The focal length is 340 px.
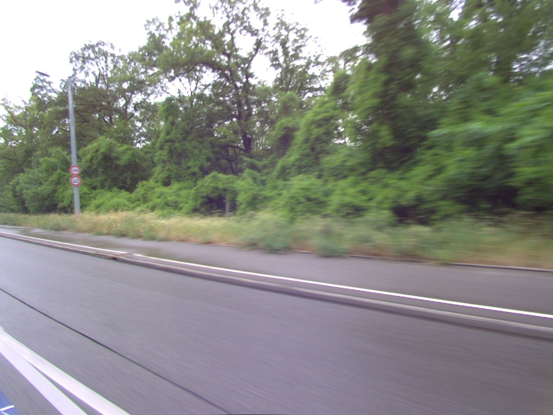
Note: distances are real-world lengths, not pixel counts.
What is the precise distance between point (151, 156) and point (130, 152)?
1.98 meters

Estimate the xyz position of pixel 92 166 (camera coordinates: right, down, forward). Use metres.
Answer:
(-16.59, -3.56, 29.97)

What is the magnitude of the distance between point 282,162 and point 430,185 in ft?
34.3

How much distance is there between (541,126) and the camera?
7.11 m

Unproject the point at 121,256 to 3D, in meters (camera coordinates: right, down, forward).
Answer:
(-4.61, 1.42, 9.94)

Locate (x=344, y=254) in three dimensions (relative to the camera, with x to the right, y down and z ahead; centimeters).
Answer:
(158, 108, 824)

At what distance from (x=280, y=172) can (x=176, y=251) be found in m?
11.0

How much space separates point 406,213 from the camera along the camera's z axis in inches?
445

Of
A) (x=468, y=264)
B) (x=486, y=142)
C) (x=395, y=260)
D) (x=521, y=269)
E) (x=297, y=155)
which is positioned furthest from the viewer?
(x=297, y=155)

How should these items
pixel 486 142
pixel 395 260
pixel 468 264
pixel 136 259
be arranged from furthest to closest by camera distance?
1. pixel 136 259
2. pixel 486 142
3. pixel 395 260
4. pixel 468 264

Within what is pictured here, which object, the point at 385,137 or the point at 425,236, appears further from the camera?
the point at 385,137

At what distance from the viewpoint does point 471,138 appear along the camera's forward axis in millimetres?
8830

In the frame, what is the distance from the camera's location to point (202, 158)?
86.0 ft

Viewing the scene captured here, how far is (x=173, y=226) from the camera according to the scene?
1317 centimetres

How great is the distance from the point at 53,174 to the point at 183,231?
71.2ft

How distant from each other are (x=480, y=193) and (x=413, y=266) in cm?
392

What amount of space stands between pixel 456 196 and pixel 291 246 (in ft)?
15.3

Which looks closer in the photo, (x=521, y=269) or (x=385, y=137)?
(x=521, y=269)

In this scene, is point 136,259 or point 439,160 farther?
point 439,160

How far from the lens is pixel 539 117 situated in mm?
7507

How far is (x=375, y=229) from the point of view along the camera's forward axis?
9.57 metres

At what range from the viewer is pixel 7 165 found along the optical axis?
178 ft

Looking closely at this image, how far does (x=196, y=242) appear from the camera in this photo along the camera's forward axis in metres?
12.1
